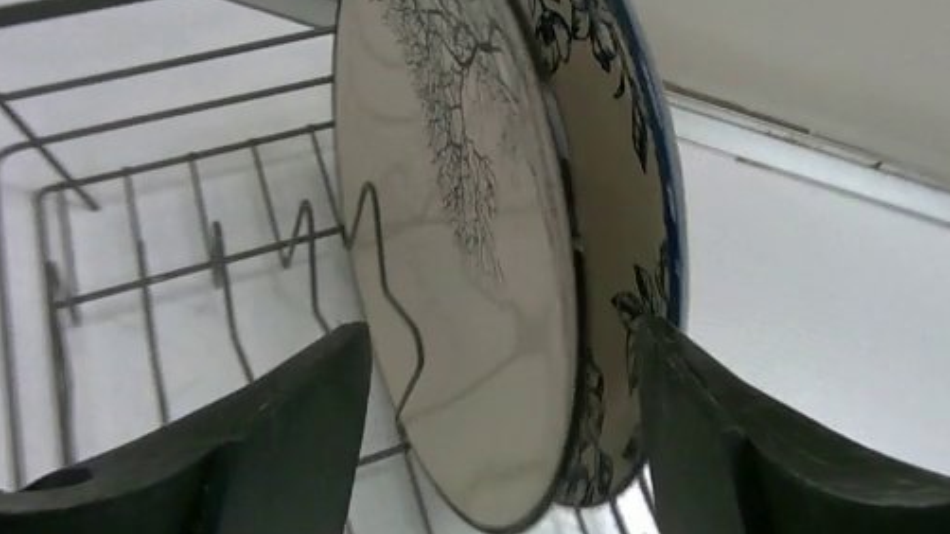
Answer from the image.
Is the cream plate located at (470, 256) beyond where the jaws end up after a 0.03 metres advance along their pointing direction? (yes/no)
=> yes
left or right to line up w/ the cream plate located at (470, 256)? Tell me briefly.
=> The answer is left.
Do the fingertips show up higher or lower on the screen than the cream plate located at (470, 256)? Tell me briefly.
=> The fingertips are lower in the picture.
